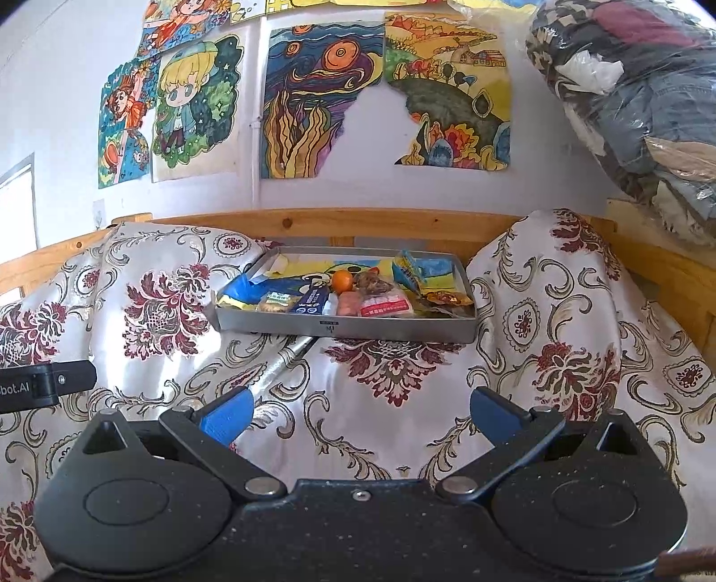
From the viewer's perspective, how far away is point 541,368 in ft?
0.999

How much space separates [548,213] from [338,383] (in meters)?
0.424

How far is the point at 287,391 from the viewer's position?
36.0 centimetres

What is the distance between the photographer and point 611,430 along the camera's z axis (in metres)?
0.068

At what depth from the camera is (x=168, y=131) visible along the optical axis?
2.122ft

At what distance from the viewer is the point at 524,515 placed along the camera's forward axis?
4.4 centimetres

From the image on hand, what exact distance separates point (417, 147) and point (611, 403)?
584 mm

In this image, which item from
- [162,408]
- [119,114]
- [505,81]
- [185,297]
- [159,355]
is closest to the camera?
[162,408]

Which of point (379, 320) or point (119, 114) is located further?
point (119, 114)

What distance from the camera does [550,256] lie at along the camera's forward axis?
0.401m

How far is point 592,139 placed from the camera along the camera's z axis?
1.341ft

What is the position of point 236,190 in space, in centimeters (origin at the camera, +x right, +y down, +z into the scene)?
(-28.4, -26.5, 68.7)

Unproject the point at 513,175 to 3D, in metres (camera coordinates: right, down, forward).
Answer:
(0.316, -0.277, 0.612)

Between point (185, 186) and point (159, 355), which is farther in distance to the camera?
point (185, 186)

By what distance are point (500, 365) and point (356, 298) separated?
0.210 meters

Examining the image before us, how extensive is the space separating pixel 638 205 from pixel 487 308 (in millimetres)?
377

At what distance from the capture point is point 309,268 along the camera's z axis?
0.624 meters

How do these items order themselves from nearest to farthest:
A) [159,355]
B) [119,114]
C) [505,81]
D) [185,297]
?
[159,355] → [185,297] → [505,81] → [119,114]

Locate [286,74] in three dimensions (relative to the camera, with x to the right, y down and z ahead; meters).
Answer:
(-0.166, -0.508, 0.584)

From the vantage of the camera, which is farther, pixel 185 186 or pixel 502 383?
pixel 185 186

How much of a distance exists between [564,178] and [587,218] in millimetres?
105

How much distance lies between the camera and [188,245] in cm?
52.2

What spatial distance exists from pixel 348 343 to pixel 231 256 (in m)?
0.278
